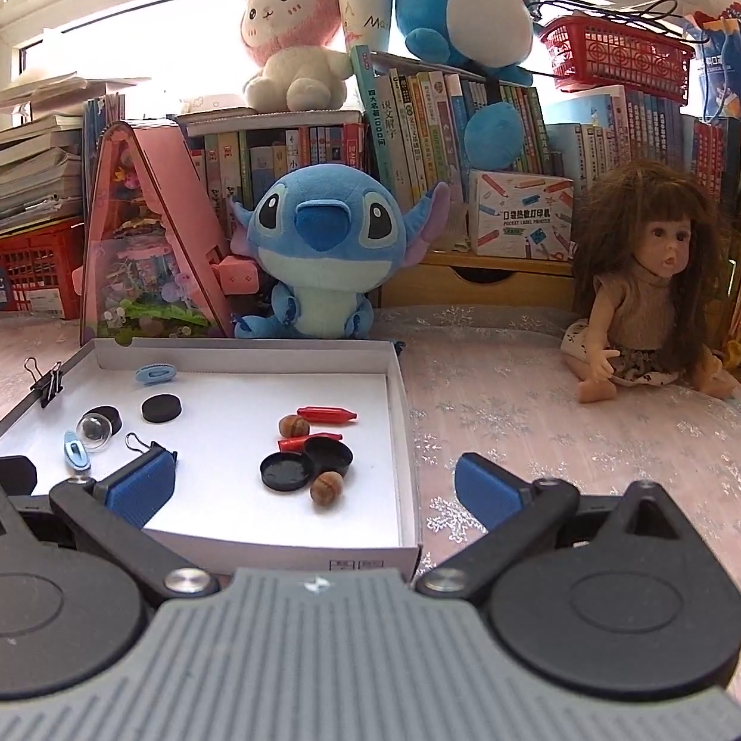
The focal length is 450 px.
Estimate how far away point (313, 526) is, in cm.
24.7
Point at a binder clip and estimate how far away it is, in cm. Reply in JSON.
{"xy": [47, 384], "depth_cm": 33.6}
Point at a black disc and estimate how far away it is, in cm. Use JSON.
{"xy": [160, 408], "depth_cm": 34.4}
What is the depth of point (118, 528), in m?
0.067
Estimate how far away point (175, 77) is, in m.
0.597
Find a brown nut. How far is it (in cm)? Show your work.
Position in the image: (325, 489)
Edges: (315, 503), (338, 473)
Size in pixels = sqrt((338 - 315)^2 + (503 - 473)^2) = 38 px
Physical size ≈ 2.3 cm
Distance from the camera = focal length * physical size / size in pixels = 450 * 2.3 / 38 = 27.2 cm
